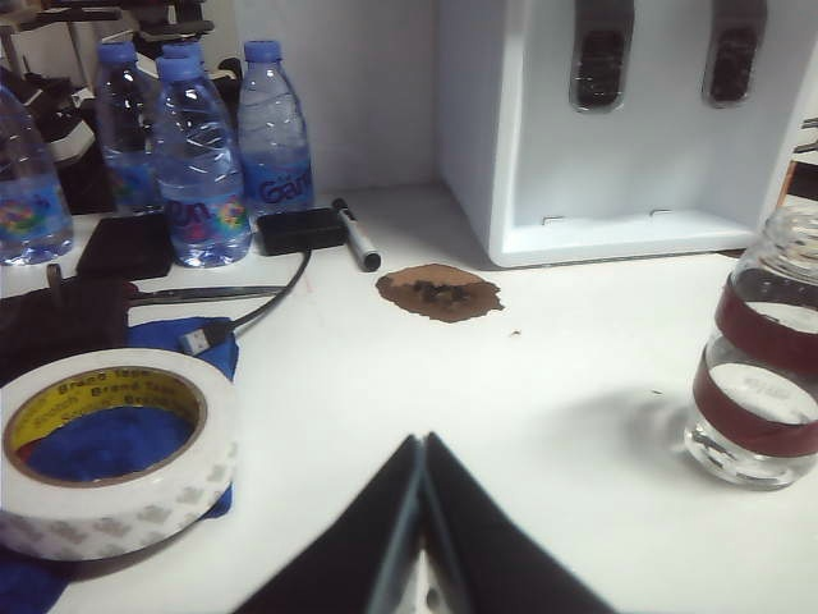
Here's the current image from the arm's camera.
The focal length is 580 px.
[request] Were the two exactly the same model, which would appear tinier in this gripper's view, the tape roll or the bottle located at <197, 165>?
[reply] the bottle
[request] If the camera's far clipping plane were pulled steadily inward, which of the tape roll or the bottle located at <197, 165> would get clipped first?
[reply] the bottle
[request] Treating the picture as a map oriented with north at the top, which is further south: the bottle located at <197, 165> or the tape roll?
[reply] the tape roll
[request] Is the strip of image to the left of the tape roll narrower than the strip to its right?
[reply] yes
